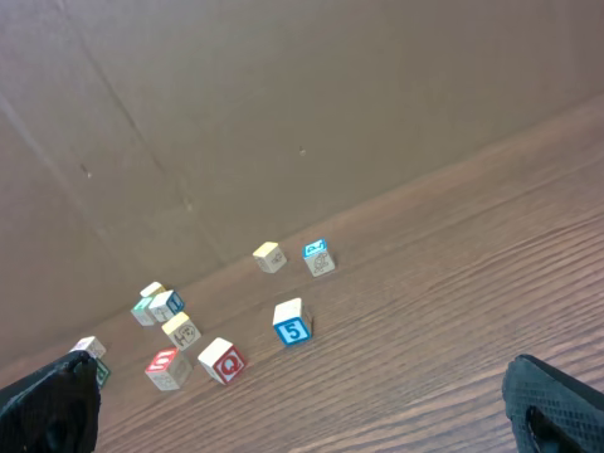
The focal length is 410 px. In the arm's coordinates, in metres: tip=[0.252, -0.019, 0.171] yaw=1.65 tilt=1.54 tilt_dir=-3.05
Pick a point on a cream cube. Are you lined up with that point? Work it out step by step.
Cream cube: at (181, 331)
Going straight down, the gripper lands: below the picture
Offset right in the picture ≈ -0.253 m
Offset up in the picture ≈ 0.308 m
Picture right, in the arm's axes = (cos(yaw), sin(yaw)) = (cos(1.65), sin(1.65)) = (-0.079, 0.997)
Picture up, in the arm's axes = (-sin(yaw), cos(yaw)) = (-0.997, -0.079)
Move = offset right × picture right + offset up × picture up = -0.253 × (-0.079, 0.997) + 0.308 × (-0.997, -0.079) = (-0.287, -0.277) m
New position = tip + move = (0.252, -0.019) + (-0.287, -0.277) = (-0.035, -0.296) m
Distance to move = √((-0.287)² + (-0.277)²) = 0.399 m
Lined up (within 0.02 m)? 0.399 ≥ 0.02, so no
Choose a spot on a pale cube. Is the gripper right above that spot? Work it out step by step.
Pale cube: at (167, 371)
Going straight down, the gripper lands: below the picture
Offset right in the picture ≈ -0.244 m
Offset up in the picture ≈ 0.238 m
Picture right, in the arm's axes = (cos(yaw), sin(yaw)) = (cos(1.65), sin(1.65)) = (-0.079, 0.997)
Picture up, in the arm's axes = (-sin(yaw), cos(yaw)) = (-0.997, -0.079)
Move = offset right × picture right + offset up × picture up = -0.244 × (-0.079, 0.997) + 0.238 × (-0.997, -0.079) = (-0.218, -0.262) m
New position = tip + move = (0.252, -0.019) + (-0.218, -0.262) = (0.034, -0.281) m
Distance to move = √((-0.218)² + (-0.262)²) = 0.341 m
Lined up (within 0.02 m)? 0.341 ≥ 0.02, so no
